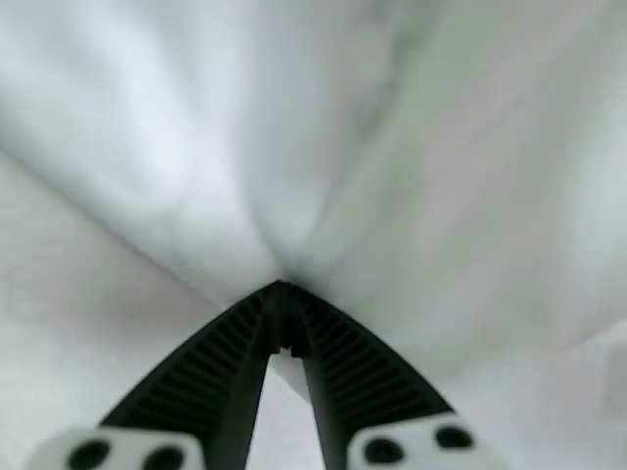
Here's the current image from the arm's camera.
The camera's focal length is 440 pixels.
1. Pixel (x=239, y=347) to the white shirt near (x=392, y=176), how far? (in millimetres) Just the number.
61
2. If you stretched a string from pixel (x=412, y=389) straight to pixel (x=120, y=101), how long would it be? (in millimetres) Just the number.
98
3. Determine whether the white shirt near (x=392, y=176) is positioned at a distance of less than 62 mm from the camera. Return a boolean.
False
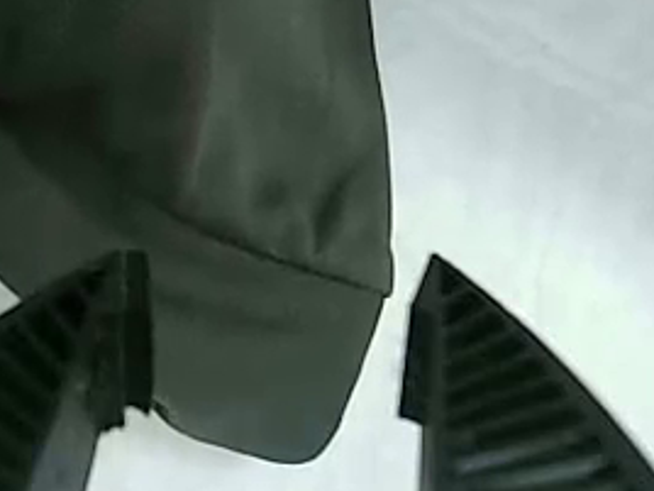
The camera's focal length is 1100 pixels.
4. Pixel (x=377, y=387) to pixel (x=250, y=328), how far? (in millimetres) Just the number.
38
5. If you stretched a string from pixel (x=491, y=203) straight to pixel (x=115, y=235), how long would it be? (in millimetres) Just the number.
82
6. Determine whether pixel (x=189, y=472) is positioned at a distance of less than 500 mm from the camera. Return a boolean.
True
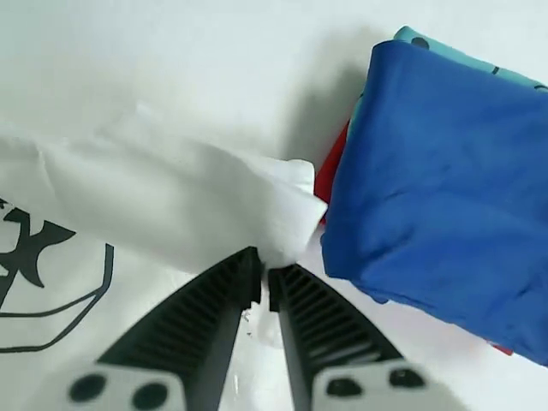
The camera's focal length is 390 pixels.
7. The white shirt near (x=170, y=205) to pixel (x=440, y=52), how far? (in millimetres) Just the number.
168
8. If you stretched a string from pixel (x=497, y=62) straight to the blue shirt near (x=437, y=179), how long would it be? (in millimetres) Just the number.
145
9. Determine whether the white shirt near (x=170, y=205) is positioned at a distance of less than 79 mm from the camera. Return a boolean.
False
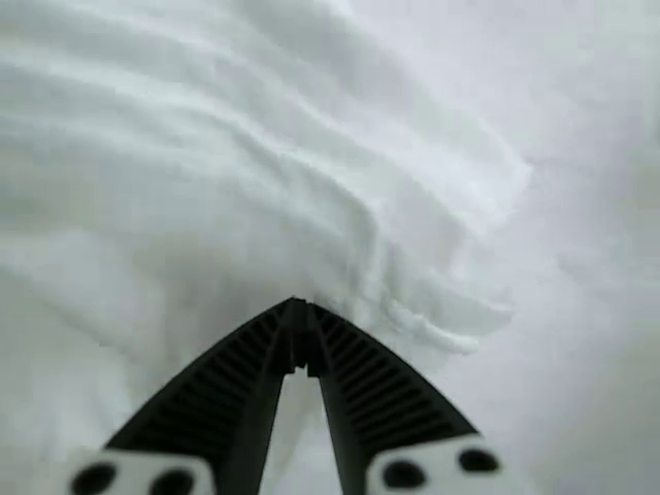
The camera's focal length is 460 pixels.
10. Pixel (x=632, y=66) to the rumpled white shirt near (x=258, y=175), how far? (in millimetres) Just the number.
101
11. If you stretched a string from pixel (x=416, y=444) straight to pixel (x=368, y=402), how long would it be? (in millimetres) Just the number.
15
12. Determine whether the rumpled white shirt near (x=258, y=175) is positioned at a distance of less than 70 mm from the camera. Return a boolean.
False
